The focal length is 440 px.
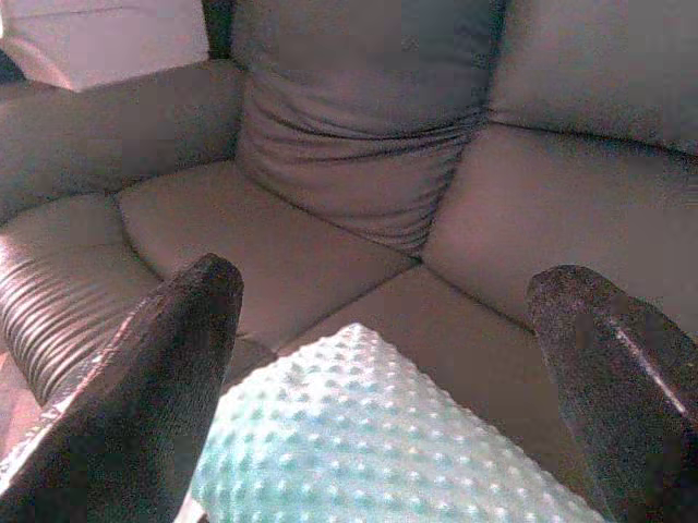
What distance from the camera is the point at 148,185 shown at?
0.867m

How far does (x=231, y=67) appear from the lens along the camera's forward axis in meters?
0.990

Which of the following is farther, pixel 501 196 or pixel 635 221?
pixel 501 196

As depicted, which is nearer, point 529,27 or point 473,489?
point 473,489

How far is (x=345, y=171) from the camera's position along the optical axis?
2.445 feet

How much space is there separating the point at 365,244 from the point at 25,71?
791 mm

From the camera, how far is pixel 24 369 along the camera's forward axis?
1.915 ft

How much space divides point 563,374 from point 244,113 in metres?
0.916

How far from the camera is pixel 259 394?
14.78 inches

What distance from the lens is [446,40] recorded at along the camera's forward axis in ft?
1.988

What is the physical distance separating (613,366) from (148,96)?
0.987 meters

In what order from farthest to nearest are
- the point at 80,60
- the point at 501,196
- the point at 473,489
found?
the point at 80,60
the point at 501,196
the point at 473,489

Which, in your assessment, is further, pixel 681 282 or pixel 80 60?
pixel 80 60

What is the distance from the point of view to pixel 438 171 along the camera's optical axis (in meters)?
0.685

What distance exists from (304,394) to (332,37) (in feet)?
1.827

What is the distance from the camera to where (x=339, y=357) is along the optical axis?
1.359 feet

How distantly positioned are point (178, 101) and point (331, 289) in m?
0.551

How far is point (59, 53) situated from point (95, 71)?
63 millimetres

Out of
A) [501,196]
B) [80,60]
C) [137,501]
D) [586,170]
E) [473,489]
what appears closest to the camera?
[137,501]

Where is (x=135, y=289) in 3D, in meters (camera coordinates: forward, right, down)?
(0.640, -0.311, 0.048)

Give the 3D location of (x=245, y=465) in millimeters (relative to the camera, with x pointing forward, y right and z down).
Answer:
(328, -77, 157)

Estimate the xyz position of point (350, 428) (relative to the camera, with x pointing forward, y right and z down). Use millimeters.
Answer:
(341, 1, 133)

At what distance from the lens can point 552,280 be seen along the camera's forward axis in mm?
94
